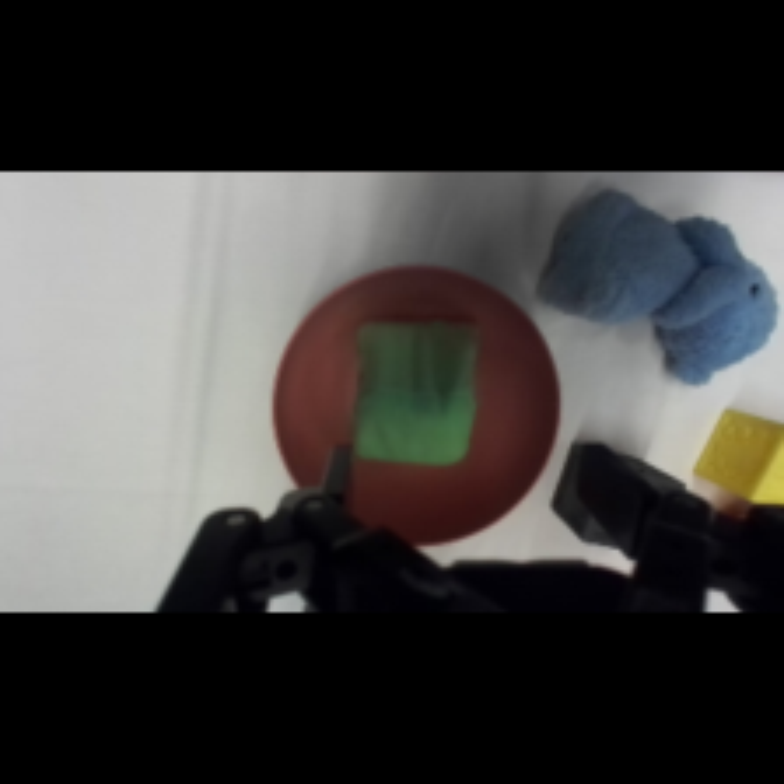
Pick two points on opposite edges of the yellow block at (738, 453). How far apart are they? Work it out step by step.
Actual size ≈ 6.4 cm
Edges: (738, 411), (738, 498)
Size in pixels = 498 - 411 = 87 px
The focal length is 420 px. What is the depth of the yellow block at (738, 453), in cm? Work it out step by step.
Depth = focal length * actual size / size in pixels = 420 * 6.4 / 87 = 30.9 cm
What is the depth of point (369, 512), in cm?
28.2
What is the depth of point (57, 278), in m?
0.293
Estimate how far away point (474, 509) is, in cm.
28.0
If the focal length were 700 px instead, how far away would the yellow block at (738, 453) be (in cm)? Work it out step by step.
Depth = focal length * actual size / size in pixels = 700 * 6.4 / 87 = 51.5 cm
